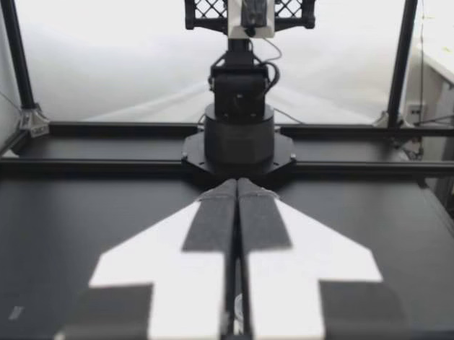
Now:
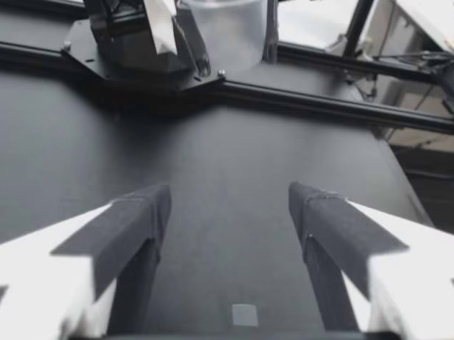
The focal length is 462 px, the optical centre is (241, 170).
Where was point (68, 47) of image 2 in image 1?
[186, 156]
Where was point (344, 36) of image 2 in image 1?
[386, 112]
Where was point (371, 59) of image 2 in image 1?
[412, 126]
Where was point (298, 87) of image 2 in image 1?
[354, 158]
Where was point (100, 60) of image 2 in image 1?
[207, 161]
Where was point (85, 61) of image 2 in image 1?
[198, 164]
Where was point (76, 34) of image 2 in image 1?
[189, 146]
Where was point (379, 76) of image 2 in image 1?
[423, 137]
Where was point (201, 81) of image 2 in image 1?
[278, 165]
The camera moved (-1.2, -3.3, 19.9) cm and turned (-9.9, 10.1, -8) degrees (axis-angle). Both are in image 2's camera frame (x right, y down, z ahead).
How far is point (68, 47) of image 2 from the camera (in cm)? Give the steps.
Match in image 1: (186, 156)
Lens distortion: small
Corrected for the turn = (186, 156) rotated by (9.9, -10.1, 8) degrees = (107, 59)
Shift in x = 107 - 68 = 39 px
Pixels from centre = 107 - 241 = -134 px
Depth = (focal length · move right - pixels from centre · move ahead) / shift = (462 · (-1.2) - (-134) · 19.9) / 39 = (-554.4 - (-2666.6)) / 39 = 2112.2 / 39 = 54.2 cm
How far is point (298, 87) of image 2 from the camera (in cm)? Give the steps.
Match in image 1: (354, 158)
Lens distortion: small
Corrected for the turn = (354, 158) rotated by (9.9, -10.1, 8) degrees = (278, 89)
Shift in x = 278 - 298 = -20 px
Pixels from centre = 278 - 241 = 37 px
Depth = (focal length · move right - pixels from centre · move ahead) / shift = (462 · (-1.2) - 37 · 19.9) / (-20) = (-554.4 - 736.3) / (-20) = -1290.7 / (-20) = 64.5 cm
